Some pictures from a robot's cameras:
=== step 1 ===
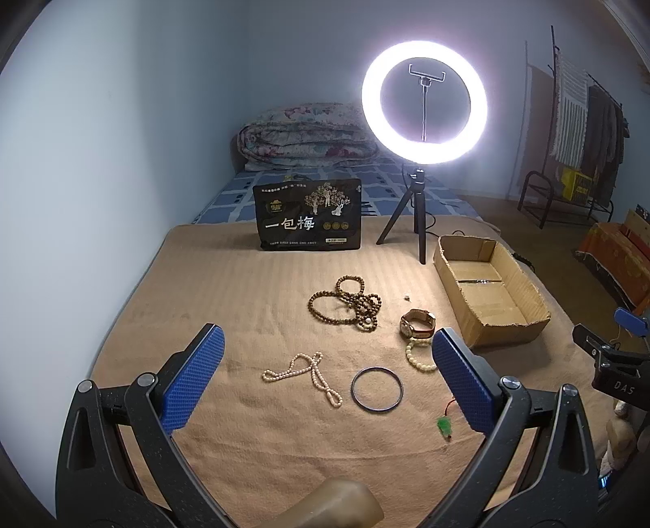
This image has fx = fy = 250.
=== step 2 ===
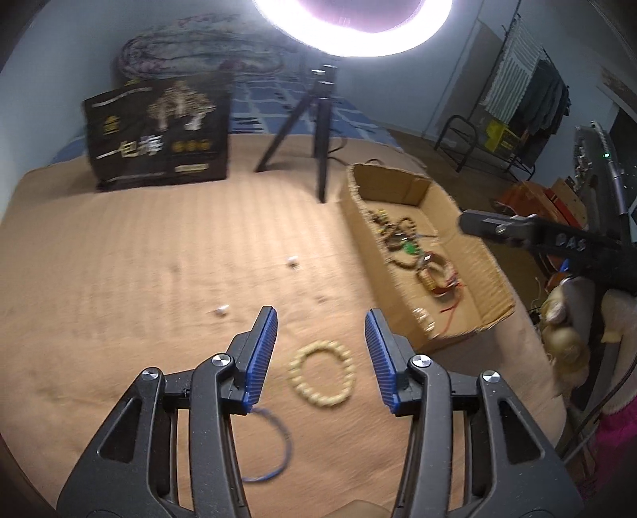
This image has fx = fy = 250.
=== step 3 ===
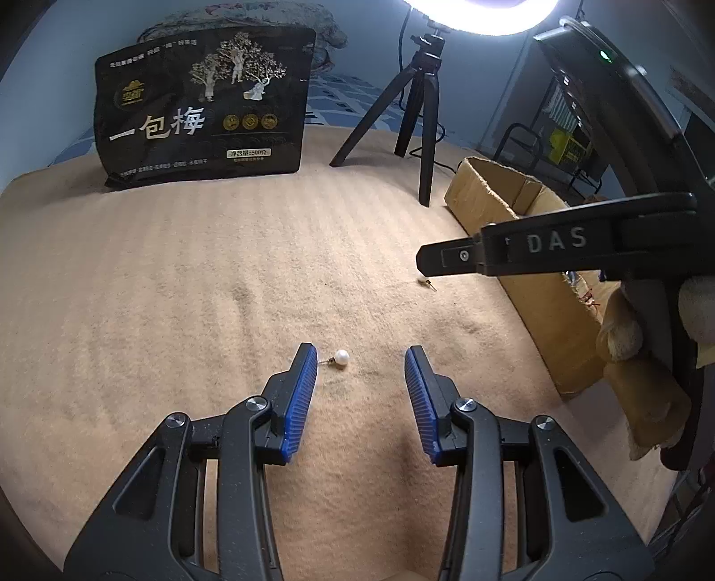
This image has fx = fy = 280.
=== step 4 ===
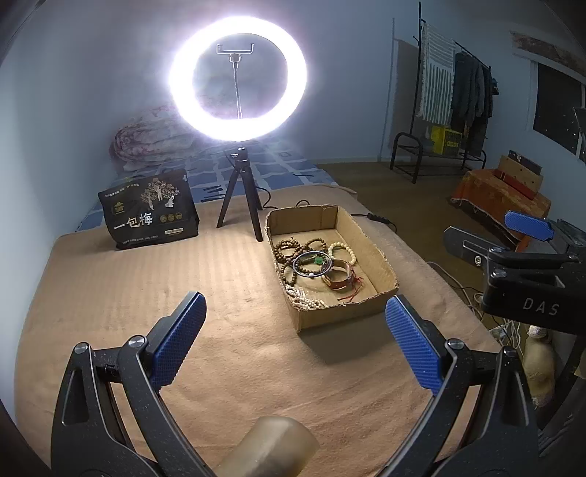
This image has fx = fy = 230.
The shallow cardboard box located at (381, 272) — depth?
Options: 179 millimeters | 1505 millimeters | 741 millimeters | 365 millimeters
365 millimeters
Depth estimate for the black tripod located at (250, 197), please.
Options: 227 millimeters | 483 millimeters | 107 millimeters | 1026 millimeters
483 millimeters
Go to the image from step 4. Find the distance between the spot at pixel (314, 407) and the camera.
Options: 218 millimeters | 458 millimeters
218 millimeters
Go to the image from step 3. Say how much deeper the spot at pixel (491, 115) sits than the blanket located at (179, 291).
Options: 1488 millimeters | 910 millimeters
1488 millimeters
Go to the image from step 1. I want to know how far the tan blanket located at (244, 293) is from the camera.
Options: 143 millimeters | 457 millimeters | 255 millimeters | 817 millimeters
457 millimeters
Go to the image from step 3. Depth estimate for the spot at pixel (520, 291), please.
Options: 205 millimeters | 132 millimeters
205 millimeters
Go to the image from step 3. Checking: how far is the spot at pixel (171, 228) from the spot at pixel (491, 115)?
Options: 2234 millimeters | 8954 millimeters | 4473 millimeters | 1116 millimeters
2234 millimeters
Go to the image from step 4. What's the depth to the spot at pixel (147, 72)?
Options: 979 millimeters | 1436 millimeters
979 millimeters
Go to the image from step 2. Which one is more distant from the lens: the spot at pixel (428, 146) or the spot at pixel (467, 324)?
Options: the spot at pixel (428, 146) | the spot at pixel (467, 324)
the spot at pixel (428, 146)
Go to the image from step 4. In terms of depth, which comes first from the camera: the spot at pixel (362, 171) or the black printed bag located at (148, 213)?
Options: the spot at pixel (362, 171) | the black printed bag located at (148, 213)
the black printed bag located at (148, 213)
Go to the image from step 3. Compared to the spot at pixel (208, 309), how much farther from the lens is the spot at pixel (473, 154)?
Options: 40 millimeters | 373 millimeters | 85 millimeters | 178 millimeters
373 millimeters
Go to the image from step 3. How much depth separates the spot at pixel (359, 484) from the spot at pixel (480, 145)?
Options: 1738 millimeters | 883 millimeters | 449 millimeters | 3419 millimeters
1738 millimeters
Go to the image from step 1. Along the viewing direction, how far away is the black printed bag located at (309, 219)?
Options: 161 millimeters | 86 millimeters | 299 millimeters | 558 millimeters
558 millimeters
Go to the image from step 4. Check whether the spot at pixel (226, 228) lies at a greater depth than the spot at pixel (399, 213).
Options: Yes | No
No
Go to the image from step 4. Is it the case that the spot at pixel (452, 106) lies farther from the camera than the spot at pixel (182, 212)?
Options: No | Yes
Yes
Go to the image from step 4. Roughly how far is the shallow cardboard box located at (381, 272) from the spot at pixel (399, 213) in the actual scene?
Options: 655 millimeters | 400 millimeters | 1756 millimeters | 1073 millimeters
1073 millimeters
